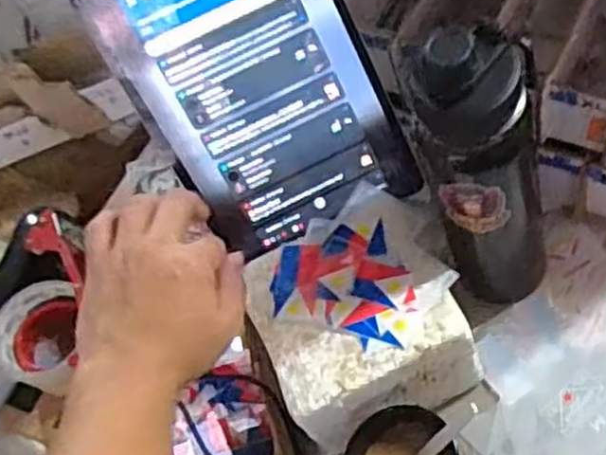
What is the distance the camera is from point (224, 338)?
0.503m

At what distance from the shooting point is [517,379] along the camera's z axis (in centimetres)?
59.6

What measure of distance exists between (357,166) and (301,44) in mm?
94

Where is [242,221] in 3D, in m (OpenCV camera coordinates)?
(-0.042, -0.002, 0.602)

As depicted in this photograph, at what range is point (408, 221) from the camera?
56.6 centimetres

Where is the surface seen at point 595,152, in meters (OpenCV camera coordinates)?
(0.233, -0.062, 0.584)

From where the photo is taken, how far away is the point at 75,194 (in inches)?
35.11

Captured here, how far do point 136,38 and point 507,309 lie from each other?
34.6 cm

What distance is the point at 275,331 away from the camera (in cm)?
56.0

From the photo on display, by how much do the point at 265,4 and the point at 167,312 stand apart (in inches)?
8.96

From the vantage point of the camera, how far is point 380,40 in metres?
0.613

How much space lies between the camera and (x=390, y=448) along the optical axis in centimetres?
52.9

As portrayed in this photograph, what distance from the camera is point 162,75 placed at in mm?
567

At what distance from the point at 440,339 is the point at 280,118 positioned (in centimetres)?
20.0

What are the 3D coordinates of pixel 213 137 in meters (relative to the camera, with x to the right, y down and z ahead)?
(-0.059, -0.061, 0.582)

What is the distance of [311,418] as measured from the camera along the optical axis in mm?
528
